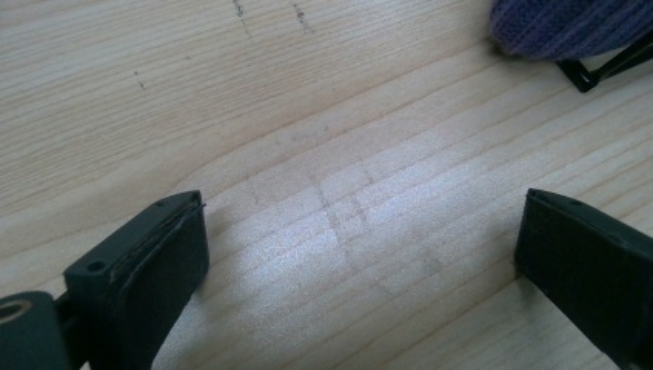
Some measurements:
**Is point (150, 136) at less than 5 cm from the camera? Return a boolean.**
False

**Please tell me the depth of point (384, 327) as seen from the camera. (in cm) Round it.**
10

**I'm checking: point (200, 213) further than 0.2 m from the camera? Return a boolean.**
False

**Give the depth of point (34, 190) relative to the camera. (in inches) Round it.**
4

